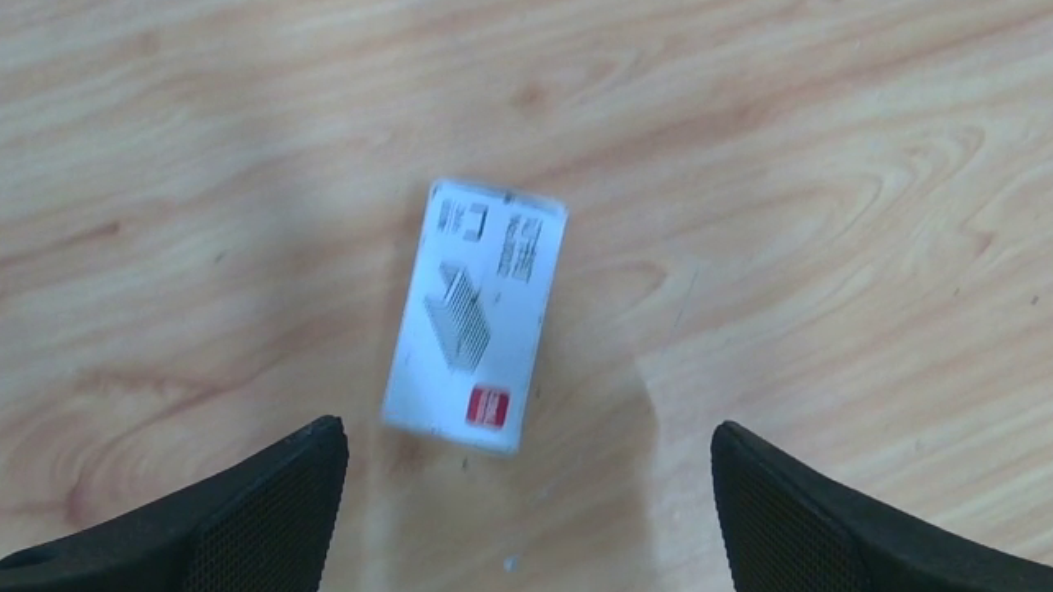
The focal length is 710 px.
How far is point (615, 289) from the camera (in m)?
0.17
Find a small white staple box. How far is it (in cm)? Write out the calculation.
Pixel: (494, 228)
Opposite edges: (447, 439), (503, 189)
Span in pixels = √((503 − 447)² + (439 − 189)²) = 256 px
True span ≈ 5.5 cm
Distance from the camera = focal length × true span / span in pixels = 710 × 5.5 / 256 = 15.3 cm
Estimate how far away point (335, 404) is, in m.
0.17
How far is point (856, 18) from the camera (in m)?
0.18
